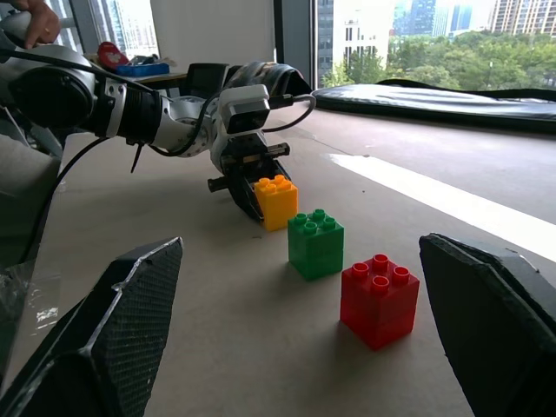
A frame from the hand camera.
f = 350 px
| the red cube measured width | 4.2 cm |
| the red cube depth value | 17.7 cm |
